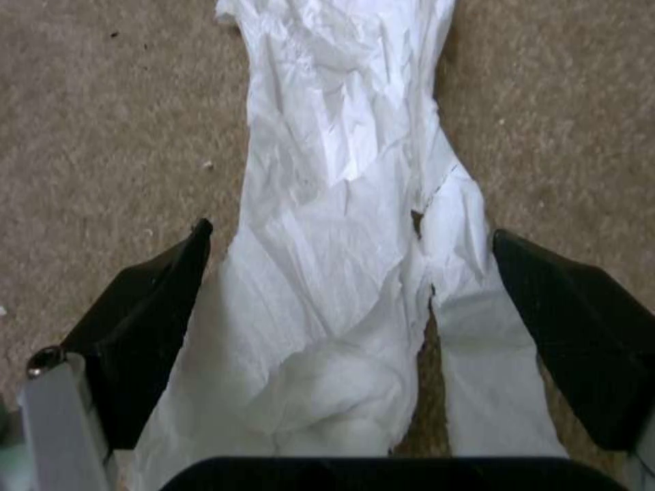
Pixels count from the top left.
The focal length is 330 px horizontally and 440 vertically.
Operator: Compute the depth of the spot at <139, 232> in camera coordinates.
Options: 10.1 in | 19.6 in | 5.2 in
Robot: 5.2 in
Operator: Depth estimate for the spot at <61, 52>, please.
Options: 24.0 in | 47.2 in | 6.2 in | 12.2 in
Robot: 6.2 in
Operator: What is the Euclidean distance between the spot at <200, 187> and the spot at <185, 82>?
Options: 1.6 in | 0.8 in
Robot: 1.6 in
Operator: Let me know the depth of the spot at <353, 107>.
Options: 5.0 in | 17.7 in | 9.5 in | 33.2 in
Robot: 5.0 in
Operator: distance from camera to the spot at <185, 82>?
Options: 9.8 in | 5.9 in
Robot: 5.9 in
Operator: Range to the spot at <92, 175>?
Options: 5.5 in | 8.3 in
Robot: 5.5 in
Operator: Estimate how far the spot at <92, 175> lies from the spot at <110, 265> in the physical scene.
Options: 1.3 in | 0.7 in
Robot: 1.3 in
